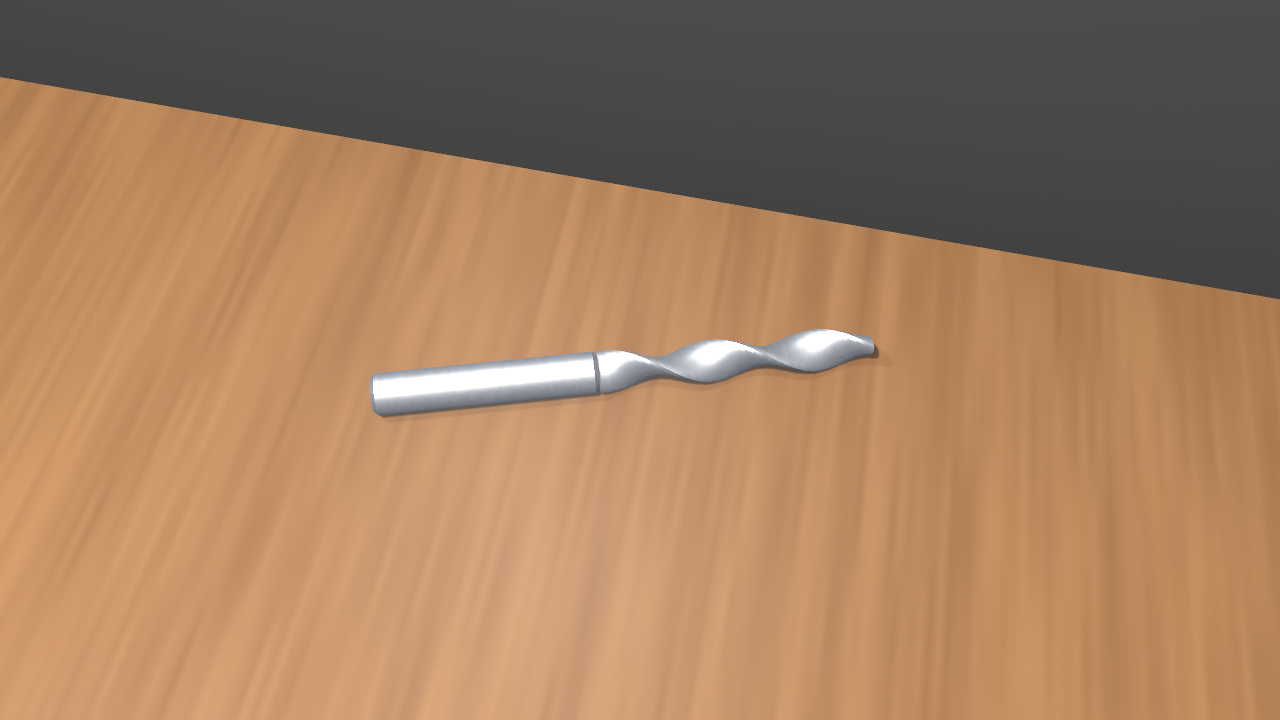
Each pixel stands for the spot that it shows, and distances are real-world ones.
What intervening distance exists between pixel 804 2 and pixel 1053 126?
0.043 meters

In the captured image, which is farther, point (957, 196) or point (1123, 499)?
point (957, 196)

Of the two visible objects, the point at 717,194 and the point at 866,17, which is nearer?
the point at 866,17

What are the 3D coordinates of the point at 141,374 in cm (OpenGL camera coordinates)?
(-8.0, -0.2, -22.7)

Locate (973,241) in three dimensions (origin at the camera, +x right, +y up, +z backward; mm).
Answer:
(57, 20, -239)

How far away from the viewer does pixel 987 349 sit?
22.7cm

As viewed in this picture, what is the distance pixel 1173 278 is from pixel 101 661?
0.177 metres

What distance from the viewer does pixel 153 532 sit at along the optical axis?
209mm

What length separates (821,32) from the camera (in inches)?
8.37

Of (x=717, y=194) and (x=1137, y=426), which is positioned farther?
(x=717, y=194)

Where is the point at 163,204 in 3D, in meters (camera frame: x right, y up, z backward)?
(-0.085, 0.028, -0.250)

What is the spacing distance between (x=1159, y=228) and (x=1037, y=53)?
4.1 centimetres

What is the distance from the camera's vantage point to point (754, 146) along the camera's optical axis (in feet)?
0.770

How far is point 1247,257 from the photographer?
0.743ft

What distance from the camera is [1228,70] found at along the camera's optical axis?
200mm

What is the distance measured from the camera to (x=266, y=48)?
246 mm

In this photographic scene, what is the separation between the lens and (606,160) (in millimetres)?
246

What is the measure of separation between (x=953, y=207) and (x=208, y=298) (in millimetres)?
126

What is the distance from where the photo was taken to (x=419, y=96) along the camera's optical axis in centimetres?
24.6

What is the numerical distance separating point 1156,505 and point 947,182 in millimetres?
61

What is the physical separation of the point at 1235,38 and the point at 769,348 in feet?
0.262
